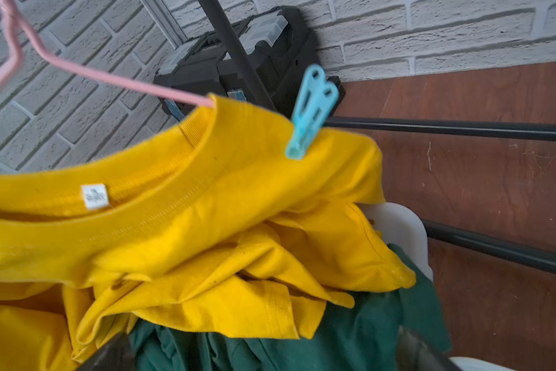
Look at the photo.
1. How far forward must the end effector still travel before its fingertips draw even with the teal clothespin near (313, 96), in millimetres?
113 mm
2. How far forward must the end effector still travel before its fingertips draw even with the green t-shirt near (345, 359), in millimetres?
77 mm
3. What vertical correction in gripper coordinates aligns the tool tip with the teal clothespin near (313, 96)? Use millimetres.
Up: 64 mm
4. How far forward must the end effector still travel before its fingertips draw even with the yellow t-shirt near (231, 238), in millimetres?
118 mm
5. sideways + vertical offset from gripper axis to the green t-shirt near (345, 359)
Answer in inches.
Right: 2.5 in / down: 4.8 in
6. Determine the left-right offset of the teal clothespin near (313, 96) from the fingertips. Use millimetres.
Right: 27 mm
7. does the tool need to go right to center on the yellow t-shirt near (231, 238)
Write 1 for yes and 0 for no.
0
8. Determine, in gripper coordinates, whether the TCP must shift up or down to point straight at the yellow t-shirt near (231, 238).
Down
